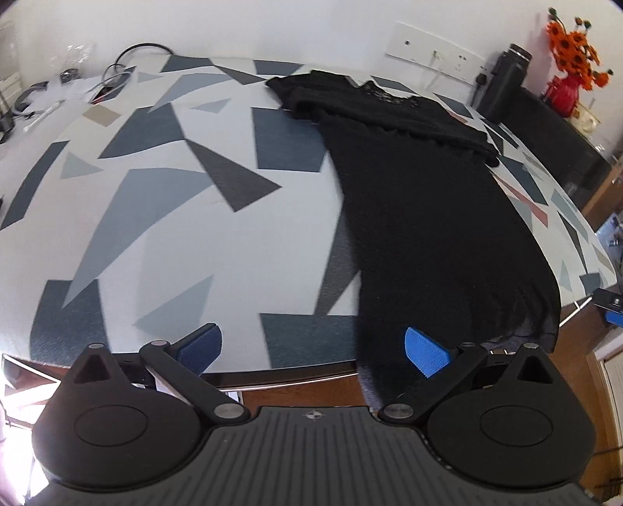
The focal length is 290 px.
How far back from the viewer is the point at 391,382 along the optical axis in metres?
0.170

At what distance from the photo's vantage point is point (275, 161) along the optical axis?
28.3cm

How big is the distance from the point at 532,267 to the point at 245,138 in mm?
360

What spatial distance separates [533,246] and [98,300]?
1.480 feet

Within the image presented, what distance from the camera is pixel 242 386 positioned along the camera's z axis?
0.152 metres

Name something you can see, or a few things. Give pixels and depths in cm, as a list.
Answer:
- patterned table [164,218]: 21.1 cm

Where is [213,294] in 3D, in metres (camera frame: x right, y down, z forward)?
(-0.065, 0.024, 0.182)

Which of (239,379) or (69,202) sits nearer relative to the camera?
(239,379)

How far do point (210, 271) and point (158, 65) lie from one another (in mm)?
514

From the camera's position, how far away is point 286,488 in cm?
3.8

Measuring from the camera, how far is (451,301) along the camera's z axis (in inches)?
8.27

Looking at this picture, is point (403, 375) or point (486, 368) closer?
point (486, 368)

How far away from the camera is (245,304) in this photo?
18.2 cm

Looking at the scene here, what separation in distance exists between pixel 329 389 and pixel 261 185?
18.1cm

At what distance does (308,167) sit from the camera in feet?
0.940

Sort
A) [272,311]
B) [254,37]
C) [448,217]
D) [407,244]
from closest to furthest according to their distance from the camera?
1. [272,311]
2. [407,244]
3. [448,217]
4. [254,37]

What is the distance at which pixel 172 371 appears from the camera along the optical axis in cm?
7.6

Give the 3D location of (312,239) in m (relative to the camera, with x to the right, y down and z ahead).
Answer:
(-0.001, -0.014, 0.228)
